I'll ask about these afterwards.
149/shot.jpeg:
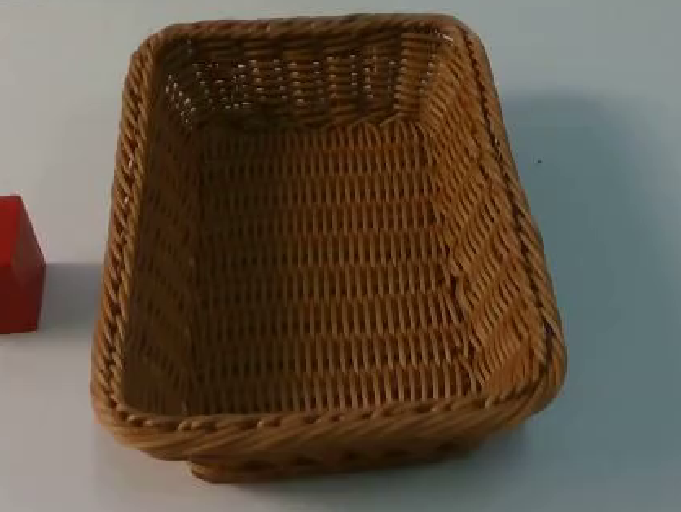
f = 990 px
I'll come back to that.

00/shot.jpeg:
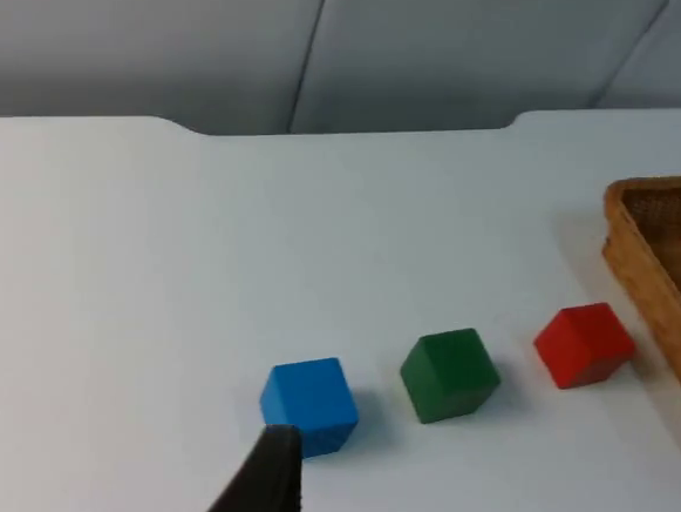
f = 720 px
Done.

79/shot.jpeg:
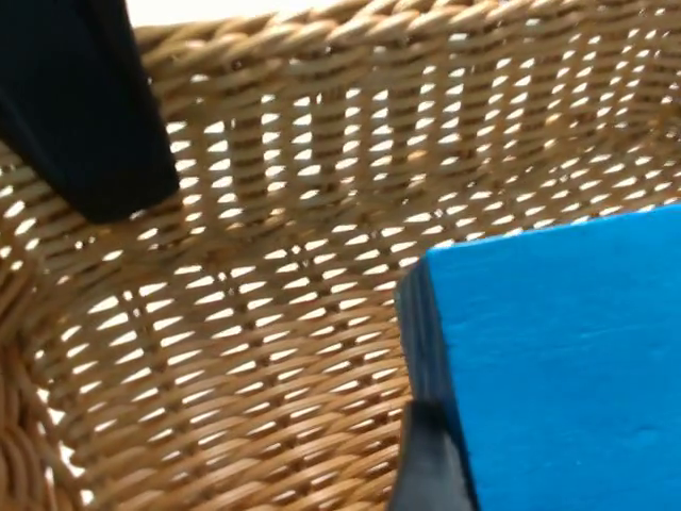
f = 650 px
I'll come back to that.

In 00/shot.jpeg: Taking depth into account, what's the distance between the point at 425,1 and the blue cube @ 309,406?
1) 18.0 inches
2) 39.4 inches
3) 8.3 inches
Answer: 1)
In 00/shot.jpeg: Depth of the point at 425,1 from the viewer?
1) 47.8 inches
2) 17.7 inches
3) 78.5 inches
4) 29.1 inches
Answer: 4)
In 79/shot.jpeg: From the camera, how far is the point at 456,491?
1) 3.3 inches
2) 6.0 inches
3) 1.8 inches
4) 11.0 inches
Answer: 1)
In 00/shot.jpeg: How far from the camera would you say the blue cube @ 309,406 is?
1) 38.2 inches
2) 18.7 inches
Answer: 2)
